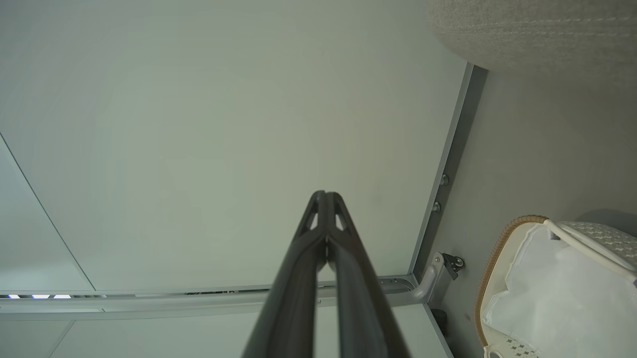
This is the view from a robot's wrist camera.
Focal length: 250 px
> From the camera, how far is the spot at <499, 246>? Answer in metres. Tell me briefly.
Looks like 0.415 m.
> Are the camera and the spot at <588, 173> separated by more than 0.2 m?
Yes.
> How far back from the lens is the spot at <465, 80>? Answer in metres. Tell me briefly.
Somewhere near 0.599 m.
